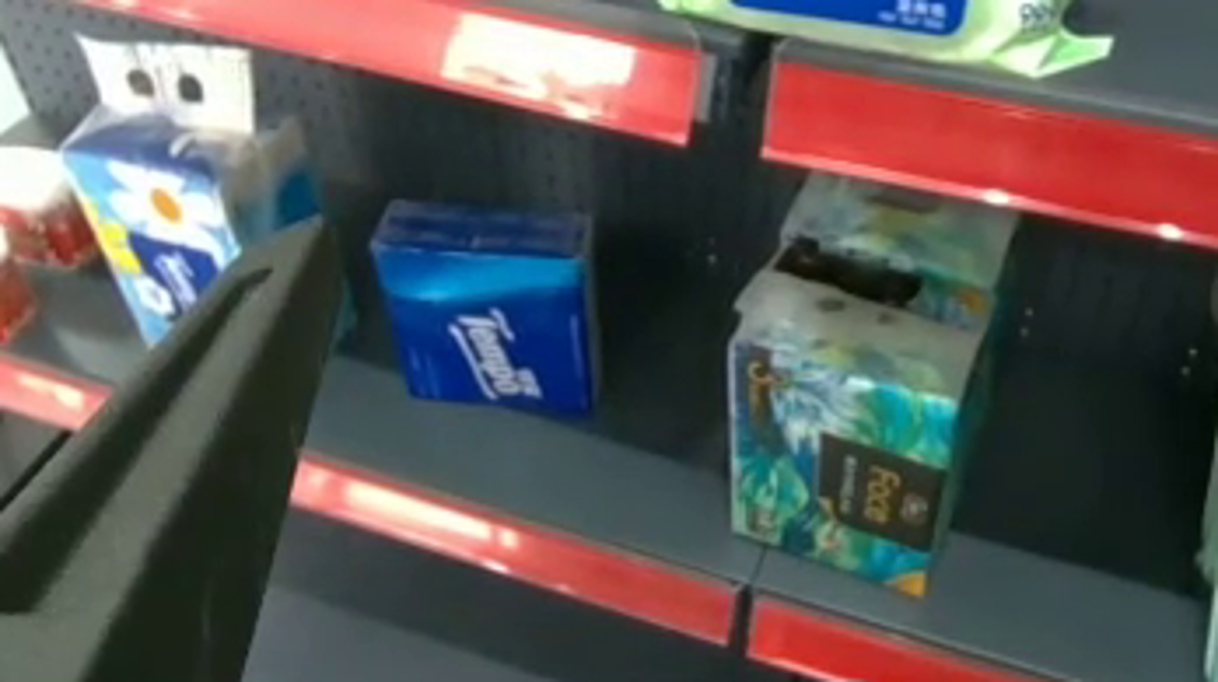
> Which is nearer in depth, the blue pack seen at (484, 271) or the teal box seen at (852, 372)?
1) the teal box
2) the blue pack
1
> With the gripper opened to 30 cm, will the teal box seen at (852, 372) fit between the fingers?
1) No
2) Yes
2
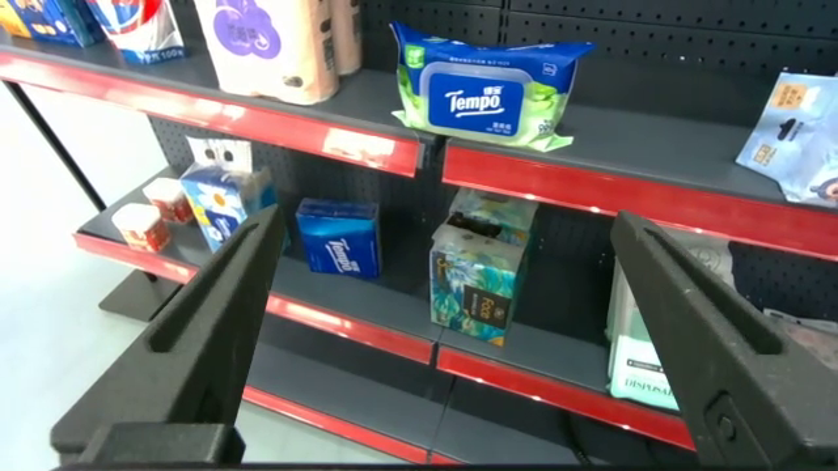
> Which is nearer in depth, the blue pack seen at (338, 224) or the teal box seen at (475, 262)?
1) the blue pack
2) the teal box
2
